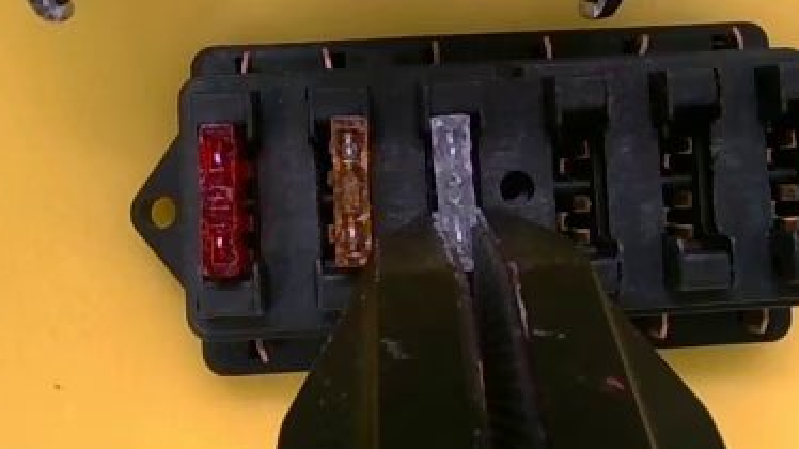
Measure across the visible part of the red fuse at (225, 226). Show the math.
True size ≈ 2.0 cm
Edge pixels: (223, 125), (227, 281)
Size in the image = √((227 - 223)² + (281 - 125)²) = 156 px
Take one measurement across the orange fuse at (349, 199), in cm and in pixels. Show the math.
True size ≈ 2.1 cm
Edge pixels: (349, 116), (349, 270)
Size in the image = 270 - 116 = 154 px
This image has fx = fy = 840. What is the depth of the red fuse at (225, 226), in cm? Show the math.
Depth = focal length × true size / size in the image = 840 × 2.0 / 156 = 10.8 cm
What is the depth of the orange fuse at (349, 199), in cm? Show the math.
Depth = focal length × true size / size in the image = 840 × 2.1 / 154 = 11.5 cm
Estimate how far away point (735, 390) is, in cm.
13.9
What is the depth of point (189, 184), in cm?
11.3
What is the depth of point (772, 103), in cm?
11.3
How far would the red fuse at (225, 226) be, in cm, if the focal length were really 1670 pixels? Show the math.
Depth = focal length × true size / size in the image = 1670 × 2.0 / 156 = 21.4 cm
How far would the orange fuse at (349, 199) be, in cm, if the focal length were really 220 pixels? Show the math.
Depth = focal length × true size / size in the image = 220 × 2.1 / 154 = 3.0 cm
